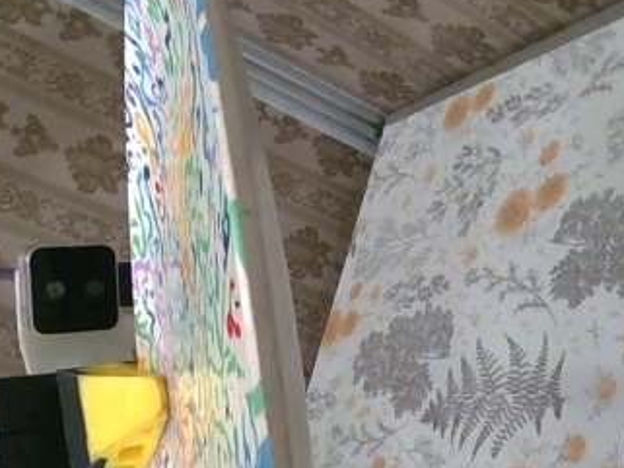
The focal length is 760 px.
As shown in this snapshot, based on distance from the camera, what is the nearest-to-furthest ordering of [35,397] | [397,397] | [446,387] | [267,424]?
1. [267,424]
2. [35,397]
3. [446,387]
4. [397,397]

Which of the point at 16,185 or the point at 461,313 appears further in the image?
the point at 16,185

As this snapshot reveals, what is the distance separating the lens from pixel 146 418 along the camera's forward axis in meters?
0.27

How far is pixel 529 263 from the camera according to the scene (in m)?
0.60

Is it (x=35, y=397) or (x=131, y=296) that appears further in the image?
(x=131, y=296)

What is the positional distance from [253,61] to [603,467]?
623mm

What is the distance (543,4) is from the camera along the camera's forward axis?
27.54 inches

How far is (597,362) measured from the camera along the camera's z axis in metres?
0.50

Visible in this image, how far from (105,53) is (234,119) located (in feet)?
2.76

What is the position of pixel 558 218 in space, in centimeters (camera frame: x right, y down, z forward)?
(18.9, -1.1, 58.9)

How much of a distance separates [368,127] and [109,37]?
0.33 meters

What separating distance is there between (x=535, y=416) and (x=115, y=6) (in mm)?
621

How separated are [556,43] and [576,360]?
30.7 centimetres

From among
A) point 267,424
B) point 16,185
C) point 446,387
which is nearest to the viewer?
point 267,424

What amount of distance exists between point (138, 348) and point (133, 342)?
5.4cm

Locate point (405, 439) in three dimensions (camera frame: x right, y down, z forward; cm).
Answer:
(8.1, 17.9, 64.6)

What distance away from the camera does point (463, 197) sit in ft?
2.35

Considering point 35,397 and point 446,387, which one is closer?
point 35,397

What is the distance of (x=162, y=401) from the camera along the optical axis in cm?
27.0

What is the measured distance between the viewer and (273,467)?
0.07 meters

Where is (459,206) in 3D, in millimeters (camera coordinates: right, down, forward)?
(137, -24, 716)

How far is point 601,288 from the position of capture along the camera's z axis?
52.2cm

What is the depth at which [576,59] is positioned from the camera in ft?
2.14
